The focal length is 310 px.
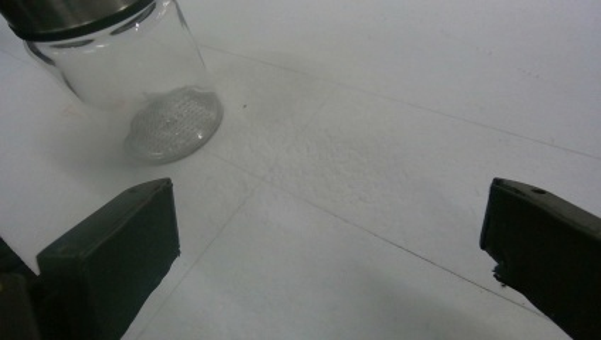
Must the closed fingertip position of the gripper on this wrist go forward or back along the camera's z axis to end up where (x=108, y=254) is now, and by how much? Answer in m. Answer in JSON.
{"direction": "back", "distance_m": 0.052}

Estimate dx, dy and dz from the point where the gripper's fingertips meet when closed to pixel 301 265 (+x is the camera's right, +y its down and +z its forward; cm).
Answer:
(-0.8, 4.0, 3.6)

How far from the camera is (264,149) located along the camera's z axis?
194 mm

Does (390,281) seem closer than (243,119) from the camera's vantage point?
Yes

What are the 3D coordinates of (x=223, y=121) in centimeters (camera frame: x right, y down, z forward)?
(-5.4, -3.4, 21.5)

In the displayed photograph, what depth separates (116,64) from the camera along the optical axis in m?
0.150

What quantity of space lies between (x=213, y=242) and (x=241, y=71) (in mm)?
145

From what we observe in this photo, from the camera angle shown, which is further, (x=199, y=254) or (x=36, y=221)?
(x=36, y=221)

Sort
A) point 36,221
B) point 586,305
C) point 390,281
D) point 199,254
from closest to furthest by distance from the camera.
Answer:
point 586,305, point 390,281, point 199,254, point 36,221

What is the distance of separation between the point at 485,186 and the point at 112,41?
19.4 cm

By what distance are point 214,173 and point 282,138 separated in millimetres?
48

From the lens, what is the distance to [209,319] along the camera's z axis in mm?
140

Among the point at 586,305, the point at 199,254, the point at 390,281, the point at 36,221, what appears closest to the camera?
the point at 586,305

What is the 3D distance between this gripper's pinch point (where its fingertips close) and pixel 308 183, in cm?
6.3

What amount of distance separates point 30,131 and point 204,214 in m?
0.184

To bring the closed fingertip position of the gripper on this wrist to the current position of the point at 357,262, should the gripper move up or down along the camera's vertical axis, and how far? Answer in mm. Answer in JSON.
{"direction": "down", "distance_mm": 37}

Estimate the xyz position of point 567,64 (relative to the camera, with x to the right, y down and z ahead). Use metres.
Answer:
(0.176, -0.069, 0.201)

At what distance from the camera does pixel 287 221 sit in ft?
0.534

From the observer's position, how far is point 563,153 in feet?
0.533

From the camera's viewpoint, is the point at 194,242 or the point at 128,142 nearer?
the point at 194,242

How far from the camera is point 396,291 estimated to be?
0.136 meters

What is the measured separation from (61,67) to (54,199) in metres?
0.098

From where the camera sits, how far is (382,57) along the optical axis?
0.232 meters

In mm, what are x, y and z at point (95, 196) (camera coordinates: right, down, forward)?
(-129, 17, 194)

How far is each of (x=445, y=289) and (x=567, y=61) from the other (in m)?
0.181

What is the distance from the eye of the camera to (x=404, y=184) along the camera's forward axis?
0.165 metres

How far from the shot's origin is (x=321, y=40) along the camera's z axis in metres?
0.257
